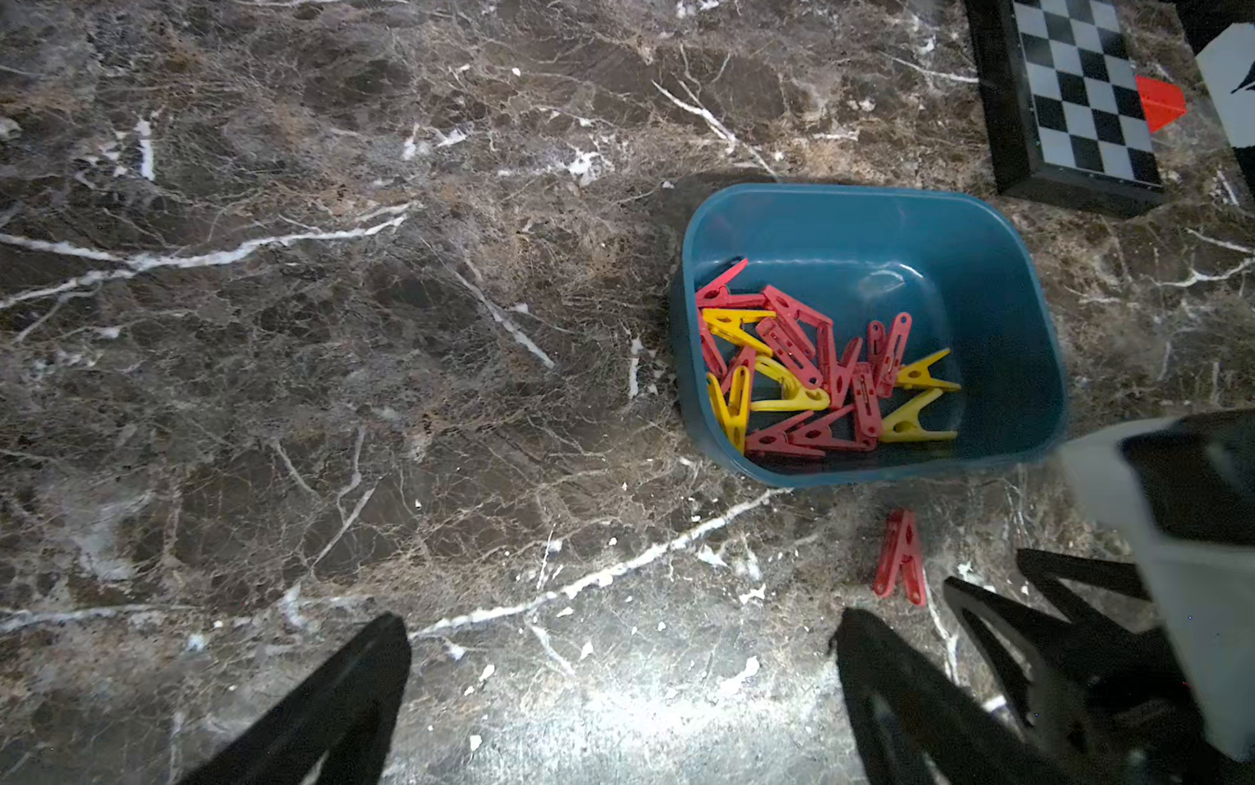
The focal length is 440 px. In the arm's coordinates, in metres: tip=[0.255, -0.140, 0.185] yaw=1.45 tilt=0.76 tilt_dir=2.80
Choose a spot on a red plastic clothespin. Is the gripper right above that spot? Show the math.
Red plastic clothespin: at (791, 355)
Going straight down, the gripper lands at: (558, 554)
Gap right in the picture ≈ 0.152 m
Gap up in the picture ≈ 0.117 m
Picture right, in the arm's axes = (cos(yaw), sin(yaw)) = (cos(1.45), sin(1.45)) = (0.121, 0.993)
Picture up, in the arm's axes = (-sin(yaw), cos(yaw)) = (-0.993, 0.121)
Move = gap right * picture right + gap up * picture up = 0.152 * (0.121, 0.993) + 0.117 * (-0.993, 0.121) = (-0.098, 0.165) m
Target = tip + move = (0.255, -0.140) + (-0.098, 0.165) = (0.157, 0.025) m
Length of the move = sqrt((-0.098)^2 + 0.165^2) = 0.192 m
Lined up (within 0.02 m)? 0.192 >= 0.02, so no
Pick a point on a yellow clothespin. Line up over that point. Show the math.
Yellow clothespin: at (904, 429)
Going straight down, the gripper lands at: (558, 554)
Gap right in the picture ≈ 0.237 m
Gap up in the picture ≈ 0.072 m
Picture right, in the arm's axes = (cos(yaw), sin(yaw)) = (cos(1.45), sin(1.45)) = (0.121, 0.993)
Picture up, in the arm's axes = (-sin(yaw), cos(yaw)) = (-0.993, 0.121)
Move = gap right * picture right + gap up * picture up = 0.237 * (0.121, 0.993) + 0.072 * (-0.993, 0.121) = (-0.043, 0.244) m
Target = tip + move = (0.255, -0.140) + (-0.043, 0.244) = (0.212, 0.104) m
Length of the move = sqrt((-0.043)^2 + 0.244^2) = 0.248 m
Already lined up (within 0.02 m)? 0.248 >= 0.02, so no
